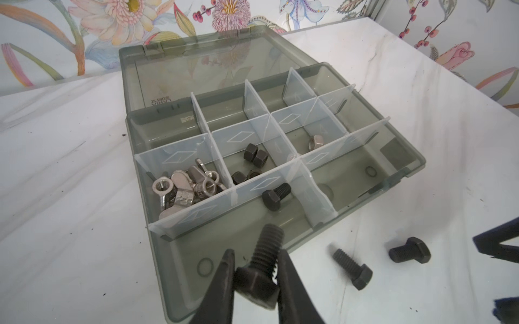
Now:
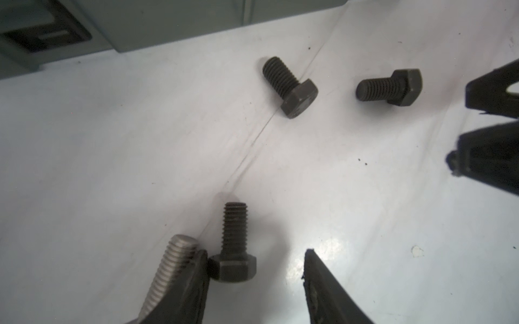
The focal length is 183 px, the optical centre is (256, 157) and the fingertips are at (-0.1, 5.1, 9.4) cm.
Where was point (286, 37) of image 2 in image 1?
[337, 228]
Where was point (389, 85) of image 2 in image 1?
[410, 253]
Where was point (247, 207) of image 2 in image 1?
out of view
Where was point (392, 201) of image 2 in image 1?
out of view
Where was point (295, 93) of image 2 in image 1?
[362, 279]
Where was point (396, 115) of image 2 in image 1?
[421, 266]
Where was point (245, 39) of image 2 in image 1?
[317, 238]
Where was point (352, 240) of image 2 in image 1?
out of view
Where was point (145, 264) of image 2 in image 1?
out of view
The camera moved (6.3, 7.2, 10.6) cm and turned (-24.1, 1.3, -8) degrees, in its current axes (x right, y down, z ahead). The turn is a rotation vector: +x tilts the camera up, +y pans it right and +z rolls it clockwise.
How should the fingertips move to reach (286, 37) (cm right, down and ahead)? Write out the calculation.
In image 1: (337, 228)
Lens distortion: small, but non-square pixels can throw off triangulation
Depth by eye ≈ 12.5 cm
Right of the camera ≈ 2.1 cm
Down from the camera ≈ -7.7 cm
From the fingertips = (right, down, depth) - fingertips = (2.1, -7.7, 12.5) - (-0.1, 5.1, 9.4) = (2.2, -12.8, 3.1) cm
Between the fingers? no
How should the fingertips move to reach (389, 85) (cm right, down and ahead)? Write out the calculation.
In image 1: (410, 253)
Lens distortion: small, but non-square pixels can throw off triangulation
Depth by eye ≈ 11.9 cm
Right of the camera ≈ 8.7 cm
Down from the camera ≈ -4.4 cm
From the fingertips = (right, down, depth) - fingertips = (8.7, -4.4, 11.9) - (-0.1, 5.1, 9.4) = (8.8, -9.5, 2.5) cm
Between the fingers? no
